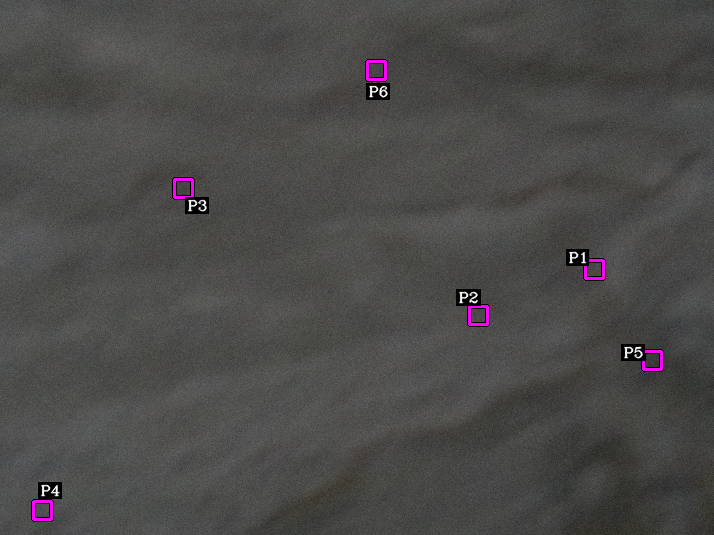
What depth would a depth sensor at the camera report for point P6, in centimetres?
24.7 centimeters
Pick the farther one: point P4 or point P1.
point P1
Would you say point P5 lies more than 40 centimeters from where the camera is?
no
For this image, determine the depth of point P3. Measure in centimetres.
22.2 centimeters
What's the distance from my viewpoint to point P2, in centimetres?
20.5 centimeters
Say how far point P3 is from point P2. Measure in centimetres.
7.8 centimeters
